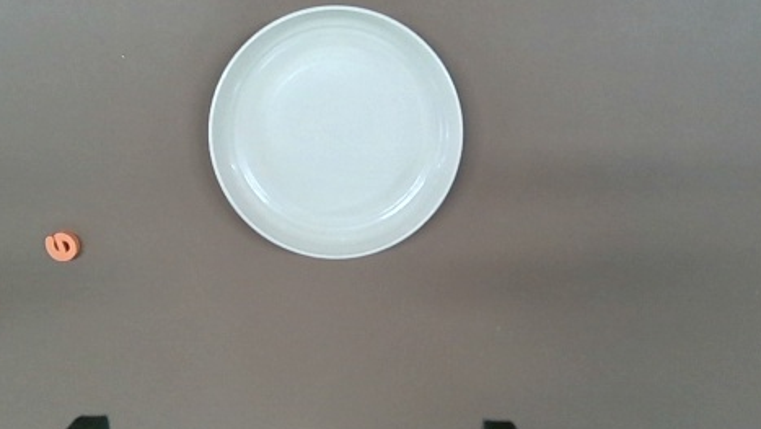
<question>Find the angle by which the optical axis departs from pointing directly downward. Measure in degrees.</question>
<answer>17</answer>
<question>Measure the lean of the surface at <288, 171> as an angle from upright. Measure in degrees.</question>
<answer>88</answer>
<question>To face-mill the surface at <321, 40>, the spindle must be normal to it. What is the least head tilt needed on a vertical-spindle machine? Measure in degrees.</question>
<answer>21</answer>
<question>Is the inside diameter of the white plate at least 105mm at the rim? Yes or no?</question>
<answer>yes</answer>
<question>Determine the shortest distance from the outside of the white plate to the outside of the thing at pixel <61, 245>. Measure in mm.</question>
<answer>138</answer>
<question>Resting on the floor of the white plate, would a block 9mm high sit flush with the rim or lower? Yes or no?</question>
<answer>yes</answer>
